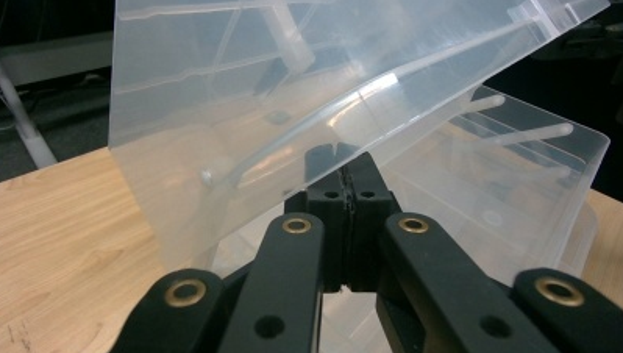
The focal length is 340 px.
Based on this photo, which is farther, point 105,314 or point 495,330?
point 105,314

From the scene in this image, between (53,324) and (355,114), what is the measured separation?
320 mm

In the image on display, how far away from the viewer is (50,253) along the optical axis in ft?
1.071

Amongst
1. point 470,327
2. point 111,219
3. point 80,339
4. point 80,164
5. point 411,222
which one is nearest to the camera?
point 470,327

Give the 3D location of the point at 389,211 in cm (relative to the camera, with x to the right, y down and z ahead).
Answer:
(2.0, 0.9, 8.5)

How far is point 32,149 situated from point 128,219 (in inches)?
54.16

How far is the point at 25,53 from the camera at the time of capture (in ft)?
4.306

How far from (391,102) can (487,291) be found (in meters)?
0.065

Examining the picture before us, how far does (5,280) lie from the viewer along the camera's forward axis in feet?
0.990

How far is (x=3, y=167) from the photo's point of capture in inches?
51.28

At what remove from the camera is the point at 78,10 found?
5.354 ft

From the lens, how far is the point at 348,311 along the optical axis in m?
0.300

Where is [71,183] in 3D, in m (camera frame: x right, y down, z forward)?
(-0.288, 0.008, 0.401)

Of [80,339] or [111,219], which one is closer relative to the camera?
[80,339]

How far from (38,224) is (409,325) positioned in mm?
417

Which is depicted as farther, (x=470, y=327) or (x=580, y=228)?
(x=580, y=228)

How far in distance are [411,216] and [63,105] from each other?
6.778ft

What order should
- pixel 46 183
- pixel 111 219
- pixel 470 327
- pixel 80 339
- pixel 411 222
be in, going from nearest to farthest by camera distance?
1. pixel 470 327
2. pixel 411 222
3. pixel 80 339
4. pixel 111 219
5. pixel 46 183

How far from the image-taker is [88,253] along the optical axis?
1.086 ft

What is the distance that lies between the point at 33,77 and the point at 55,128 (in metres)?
0.248

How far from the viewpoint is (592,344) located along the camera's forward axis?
0.048m

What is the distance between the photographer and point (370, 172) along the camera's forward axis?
0.098 meters

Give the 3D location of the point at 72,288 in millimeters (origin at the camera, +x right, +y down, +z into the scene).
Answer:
(-216, 101, 302)
